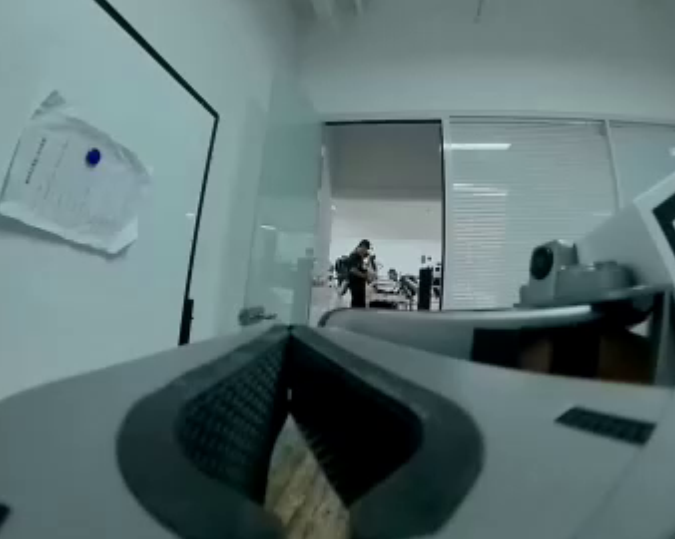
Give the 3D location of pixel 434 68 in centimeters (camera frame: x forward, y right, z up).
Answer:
(194.6, 80.6, 146.5)

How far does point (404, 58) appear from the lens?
6.479ft

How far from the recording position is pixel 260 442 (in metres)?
0.103

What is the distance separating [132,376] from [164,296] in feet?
2.423

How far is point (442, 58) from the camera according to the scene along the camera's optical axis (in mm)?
1929

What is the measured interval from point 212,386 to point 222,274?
141.7 cm

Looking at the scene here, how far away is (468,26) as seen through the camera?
1868mm

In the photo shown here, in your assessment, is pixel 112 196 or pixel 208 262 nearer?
pixel 112 196

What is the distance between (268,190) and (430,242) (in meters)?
1.854

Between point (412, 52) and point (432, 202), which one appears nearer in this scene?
point (412, 52)

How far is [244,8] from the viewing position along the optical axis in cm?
127.3

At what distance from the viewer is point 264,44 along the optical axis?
1609mm

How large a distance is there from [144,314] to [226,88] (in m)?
1.224

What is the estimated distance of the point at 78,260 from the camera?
421 millimetres

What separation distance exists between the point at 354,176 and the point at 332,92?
955mm

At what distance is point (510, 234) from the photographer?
6.437 feet

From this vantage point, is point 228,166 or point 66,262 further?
point 228,166

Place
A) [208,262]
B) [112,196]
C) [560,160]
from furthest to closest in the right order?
[560,160]
[208,262]
[112,196]

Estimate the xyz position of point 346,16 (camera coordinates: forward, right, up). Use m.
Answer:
(2.018, 0.165, 2.143)

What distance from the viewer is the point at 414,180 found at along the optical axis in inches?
110.23

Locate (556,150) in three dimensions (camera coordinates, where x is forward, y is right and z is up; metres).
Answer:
(1.856, 1.589, 0.726)

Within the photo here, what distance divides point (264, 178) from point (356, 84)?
1.314 metres

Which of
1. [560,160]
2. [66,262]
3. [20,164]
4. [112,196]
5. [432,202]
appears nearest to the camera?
[20,164]
